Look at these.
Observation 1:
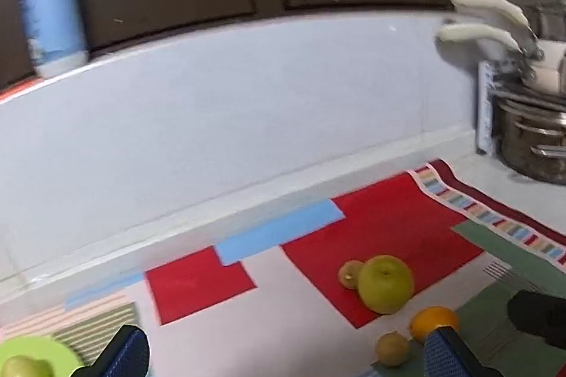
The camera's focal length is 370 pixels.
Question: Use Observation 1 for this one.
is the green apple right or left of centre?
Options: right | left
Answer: right

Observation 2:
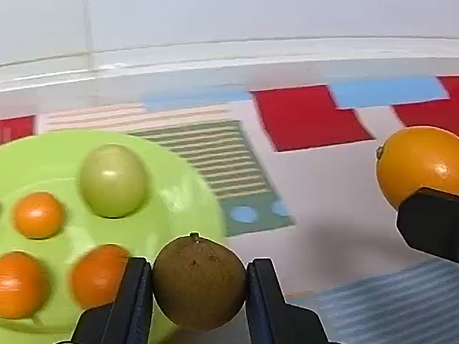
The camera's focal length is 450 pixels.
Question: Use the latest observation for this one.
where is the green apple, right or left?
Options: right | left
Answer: left

